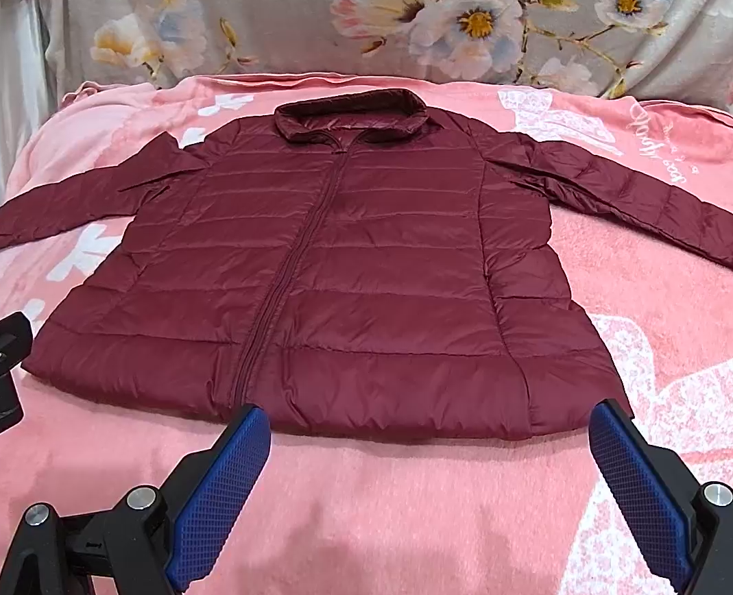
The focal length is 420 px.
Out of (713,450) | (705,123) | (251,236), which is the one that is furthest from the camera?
(705,123)

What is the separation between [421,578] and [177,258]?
349mm

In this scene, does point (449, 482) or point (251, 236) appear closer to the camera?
point (449, 482)

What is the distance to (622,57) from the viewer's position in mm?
605

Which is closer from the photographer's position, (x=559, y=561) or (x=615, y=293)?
(x=559, y=561)

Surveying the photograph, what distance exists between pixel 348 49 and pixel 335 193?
39.3 cm

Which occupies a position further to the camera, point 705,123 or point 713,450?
point 705,123

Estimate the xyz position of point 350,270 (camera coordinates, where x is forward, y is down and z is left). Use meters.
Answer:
(0.356, -0.023, 0.013)

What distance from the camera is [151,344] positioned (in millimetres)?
302

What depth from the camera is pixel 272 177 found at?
1.669 feet

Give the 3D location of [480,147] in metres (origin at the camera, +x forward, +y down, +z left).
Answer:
(0.531, -0.204, -0.149)

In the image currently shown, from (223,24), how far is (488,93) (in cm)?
52.7

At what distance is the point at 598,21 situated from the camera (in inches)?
22.30

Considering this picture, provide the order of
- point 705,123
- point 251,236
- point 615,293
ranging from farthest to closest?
point 705,123 → point 251,236 → point 615,293

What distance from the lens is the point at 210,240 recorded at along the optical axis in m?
0.41

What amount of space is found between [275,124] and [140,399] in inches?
18.96

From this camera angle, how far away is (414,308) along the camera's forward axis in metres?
0.32

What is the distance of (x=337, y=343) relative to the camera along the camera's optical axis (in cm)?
29.2

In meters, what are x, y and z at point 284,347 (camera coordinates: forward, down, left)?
(0.293, 0.035, 0.058)

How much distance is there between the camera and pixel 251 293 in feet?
1.11

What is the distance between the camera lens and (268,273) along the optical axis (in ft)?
1.18

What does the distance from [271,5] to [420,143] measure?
1.319 ft

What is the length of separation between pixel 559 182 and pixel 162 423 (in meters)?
0.47
